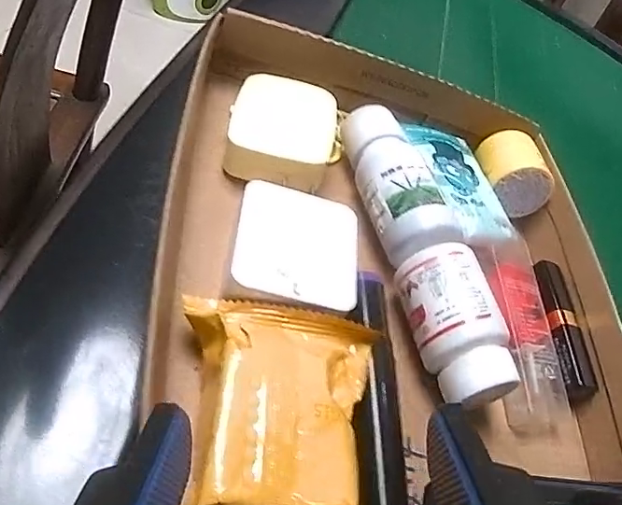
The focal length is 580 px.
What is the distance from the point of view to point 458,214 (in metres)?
0.259

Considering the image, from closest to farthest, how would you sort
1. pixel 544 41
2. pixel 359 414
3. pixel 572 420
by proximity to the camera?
pixel 359 414
pixel 572 420
pixel 544 41

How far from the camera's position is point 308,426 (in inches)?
6.32

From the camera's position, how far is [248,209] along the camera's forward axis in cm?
20.7

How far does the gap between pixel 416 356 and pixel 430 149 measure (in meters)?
0.109

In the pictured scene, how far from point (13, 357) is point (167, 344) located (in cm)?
5.6

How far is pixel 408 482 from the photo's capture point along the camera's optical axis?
192mm

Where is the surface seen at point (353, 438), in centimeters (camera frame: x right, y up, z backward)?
(1.3, -5.6, -16.7)

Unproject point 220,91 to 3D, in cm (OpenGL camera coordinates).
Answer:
(-4.5, 8.0, -27.5)

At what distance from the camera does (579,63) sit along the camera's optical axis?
557 millimetres

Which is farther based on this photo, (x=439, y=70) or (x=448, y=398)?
(x=439, y=70)

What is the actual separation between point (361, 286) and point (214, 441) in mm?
89

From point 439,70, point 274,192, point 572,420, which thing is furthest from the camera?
point 439,70

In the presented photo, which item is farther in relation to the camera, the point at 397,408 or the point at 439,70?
the point at 439,70

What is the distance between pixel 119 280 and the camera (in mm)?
208

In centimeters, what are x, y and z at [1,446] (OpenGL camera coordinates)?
(-9.8, -6.1, -15.5)

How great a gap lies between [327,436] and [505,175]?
18.8 cm

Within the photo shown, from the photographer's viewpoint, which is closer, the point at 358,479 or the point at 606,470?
the point at 358,479

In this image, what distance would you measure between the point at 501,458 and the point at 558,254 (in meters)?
0.125

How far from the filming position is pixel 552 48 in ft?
1.808

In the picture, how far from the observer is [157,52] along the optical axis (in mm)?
1551

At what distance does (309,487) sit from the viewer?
15.0 cm

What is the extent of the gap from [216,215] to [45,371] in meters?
0.093
